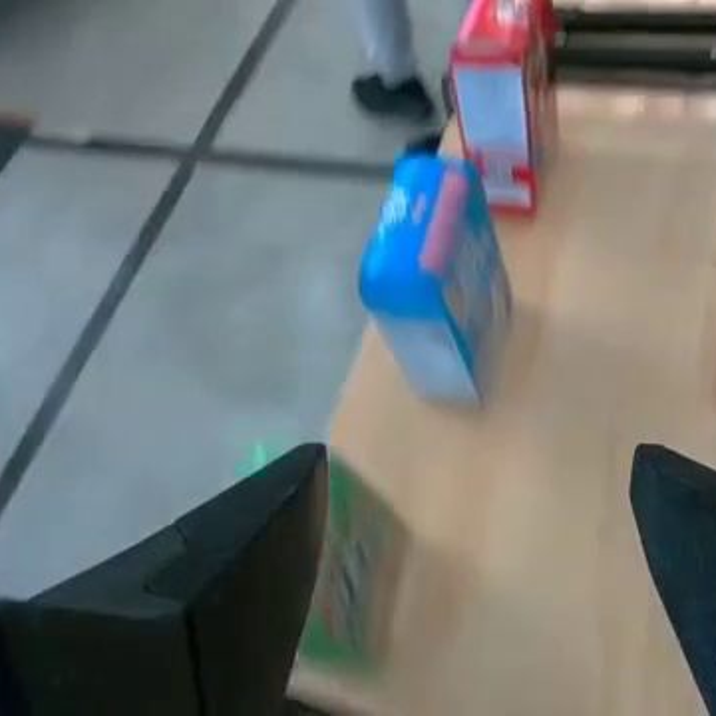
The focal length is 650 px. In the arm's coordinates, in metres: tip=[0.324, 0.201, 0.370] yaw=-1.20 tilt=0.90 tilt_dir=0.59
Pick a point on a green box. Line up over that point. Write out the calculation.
Green box: pixel (347, 567)
Spot straight below the gripper: (580, 639)
Gap right in the image ≈ -0.085 m
Gap up in the image ≈ 0.020 m
Image right, in the arm's axes = (cos(yaw), sin(yaw)) = (cos(-1.20), sin(-1.20)) = (0.362, -0.932)
Image up, in the arm's axes = (-sin(yaw), cos(yaw)) = (0.932, 0.362)
Move = gap right * image right + gap up * image up = -0.085 * (0.362, -0.932) + 0.020 * (0.932, 0.362) = (-0.012, 0.086) m
Goal = tip + move = (0.324, 0.201) + (-0.012, 0.086) = (0.312, 0.287) m
Length of the move = sqrt((-0.012)^2 + 0.086^2) = 0.087 m
Lined up before the move (within 0.02 m)? 0.087 >= 0.02, so no
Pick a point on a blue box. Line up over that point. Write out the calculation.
Blue box: pixel (436, 279)
Spot straight below the gripper: (580, 639)
Gap right in the image ≈ -0.035 m
Gap up in the image ≈ 0.124 m
Image right, in the arm's axes = (cos(yaw), sin(yaw)) = (cos(-1.20), sin(-1.20)) = (0.362, -0.932)
Image up, in the arm's axes = (-sin(yaw), cos(yaw)) = (0.932, 0.362)
Move = gap right * image right + gap up * image up = -0.035 * (0.362, -0.932) + 0.124 * (0.932, 0.362) = (0.103, 0.078) m
Goal = tip + move = (0.324, 0.201) + (0.103, 0.078) = (0.427, 0.279) m
Length of the move = sqrt(0.103^2 + 0.078^2) = 0.129 m
Lined up before the move (within 0.02 m)? 0.129 >= 0.02, so no
